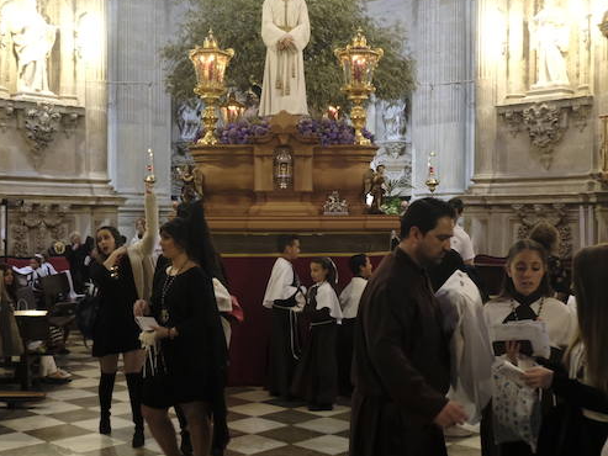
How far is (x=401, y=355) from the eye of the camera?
3.23 metres

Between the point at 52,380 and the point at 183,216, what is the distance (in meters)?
3.05

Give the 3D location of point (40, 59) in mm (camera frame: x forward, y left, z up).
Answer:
(13625, 4392, 2800)

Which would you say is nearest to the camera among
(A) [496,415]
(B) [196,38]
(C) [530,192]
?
(A) [496,415]

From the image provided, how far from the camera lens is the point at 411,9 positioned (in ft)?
74.3

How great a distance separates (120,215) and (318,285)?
41.8ft

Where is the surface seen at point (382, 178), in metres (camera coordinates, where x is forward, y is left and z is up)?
(10.76, -1.02, 0.65)

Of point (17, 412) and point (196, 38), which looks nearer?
point (17, 412)

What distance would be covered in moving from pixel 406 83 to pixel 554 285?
14.1m

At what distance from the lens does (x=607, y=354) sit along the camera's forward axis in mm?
2918

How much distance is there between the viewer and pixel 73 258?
1239cm

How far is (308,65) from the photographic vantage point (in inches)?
718

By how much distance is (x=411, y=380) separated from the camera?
318cm

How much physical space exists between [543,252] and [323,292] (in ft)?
12.6

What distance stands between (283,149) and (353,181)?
1.02m

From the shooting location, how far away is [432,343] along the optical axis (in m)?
3.43

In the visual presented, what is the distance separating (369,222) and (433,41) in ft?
40.6

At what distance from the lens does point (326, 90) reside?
59.6 ft

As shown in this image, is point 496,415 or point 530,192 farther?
point 530,192

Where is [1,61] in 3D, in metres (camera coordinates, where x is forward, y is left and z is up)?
(13.39, 4.95, 2.74)

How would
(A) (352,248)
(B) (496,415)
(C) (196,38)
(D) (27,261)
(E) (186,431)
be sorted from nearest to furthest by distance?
(B) (496,415) → (E) (186,431) → (A) (352,248) → (D) (27,261) → (C) (196,38)

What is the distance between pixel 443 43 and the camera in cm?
2059

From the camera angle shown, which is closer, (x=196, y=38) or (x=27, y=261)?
(x=27, y=261)
